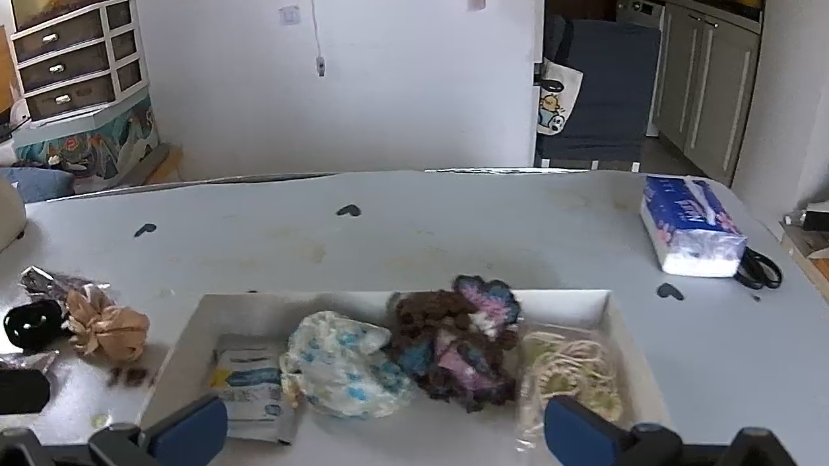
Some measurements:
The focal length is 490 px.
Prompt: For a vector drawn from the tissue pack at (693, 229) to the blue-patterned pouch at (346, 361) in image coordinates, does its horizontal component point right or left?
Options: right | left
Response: left

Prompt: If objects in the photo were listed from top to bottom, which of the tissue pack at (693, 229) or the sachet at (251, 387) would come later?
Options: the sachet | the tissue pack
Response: the sachet

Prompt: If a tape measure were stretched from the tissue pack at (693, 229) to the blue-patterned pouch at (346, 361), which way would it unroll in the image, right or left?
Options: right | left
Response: left

